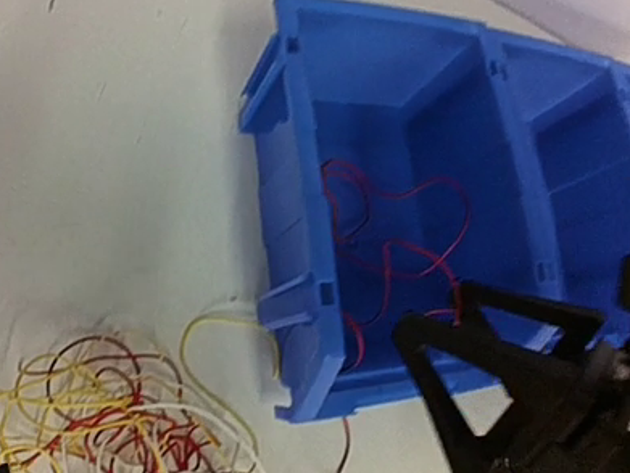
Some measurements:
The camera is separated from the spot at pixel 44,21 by 35 cm.
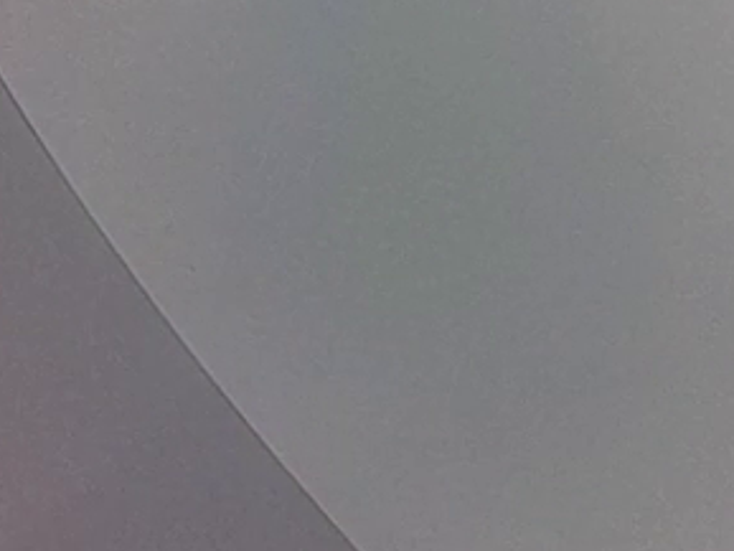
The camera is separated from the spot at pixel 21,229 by 67 cm.
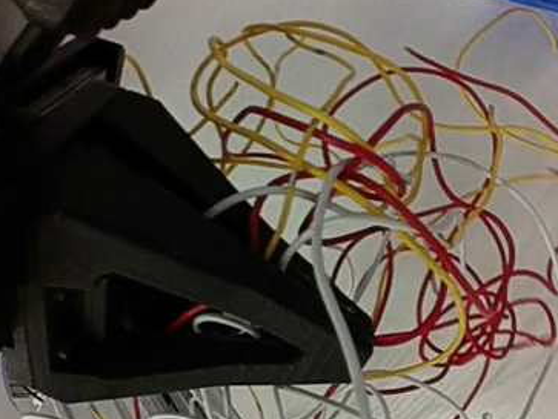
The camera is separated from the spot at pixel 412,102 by 27 cm.
